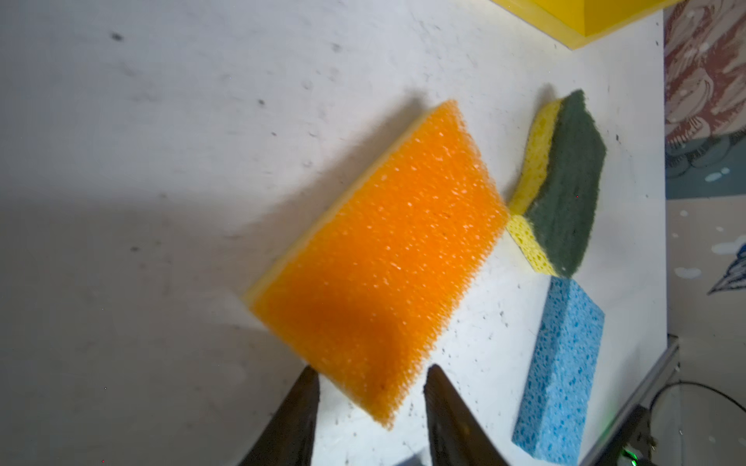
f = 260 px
Which is nearer the gripper, the yellow block at (x=576, y=21) or the orange-topped sponge at (x=358, y=298)?
A: the orange-topped sponge B: the yellow block
A
Relative to my fingertips, how far to the side is the wavy sponge at (x=553, y=202)?
A: left by 4.5 inches B: right by 4.5 inches
B
Along the approach vector, what's the offset from the TCP to the wavy sponge at (x=553, y=202)?
A: 12.6 inches B: 23.6 inches C: 6.7 inches D: 3.6 inches
D
In the wrist image, what vertical offset does the wavy sponge at (x=553, y=202) have from the end effector's pointing axis?
A: down by 1.0 inches B: up by 1.0 inches
B
